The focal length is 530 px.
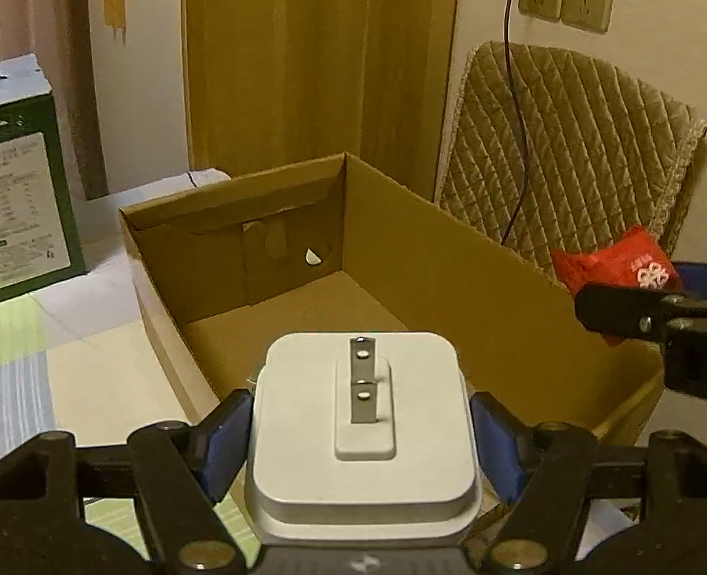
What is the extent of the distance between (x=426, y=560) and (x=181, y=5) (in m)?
0.717

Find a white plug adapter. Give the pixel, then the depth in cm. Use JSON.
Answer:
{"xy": [362, 460], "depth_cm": 12.0}

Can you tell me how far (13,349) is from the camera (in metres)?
0.421

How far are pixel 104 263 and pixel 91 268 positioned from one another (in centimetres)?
1.6

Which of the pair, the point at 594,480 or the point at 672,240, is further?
the point at 672,240

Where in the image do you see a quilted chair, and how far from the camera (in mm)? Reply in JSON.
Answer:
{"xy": [569, 159], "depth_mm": 717}

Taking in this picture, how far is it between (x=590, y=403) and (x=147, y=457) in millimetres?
300

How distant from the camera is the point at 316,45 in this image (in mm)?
741

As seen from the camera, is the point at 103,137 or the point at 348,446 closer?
the point at 348,446

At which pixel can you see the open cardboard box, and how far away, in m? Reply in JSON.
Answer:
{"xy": [441, 259], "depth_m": 0.408}

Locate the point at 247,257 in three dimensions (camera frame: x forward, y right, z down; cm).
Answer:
(46.3, -9.3, -2.6)

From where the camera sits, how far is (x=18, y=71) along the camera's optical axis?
1.610ft

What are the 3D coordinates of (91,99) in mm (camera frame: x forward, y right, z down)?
(1271, -720, -506)

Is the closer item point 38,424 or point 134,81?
point 38,424

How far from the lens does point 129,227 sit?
0.380 m

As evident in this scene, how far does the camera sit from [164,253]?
414mm

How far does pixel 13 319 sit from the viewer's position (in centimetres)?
45.4

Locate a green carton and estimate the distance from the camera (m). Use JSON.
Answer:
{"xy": [11, 187], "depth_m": 0.425}

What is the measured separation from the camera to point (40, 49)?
43.32 inches

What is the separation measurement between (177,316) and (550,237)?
1.855 ft

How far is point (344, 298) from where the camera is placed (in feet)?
1.675
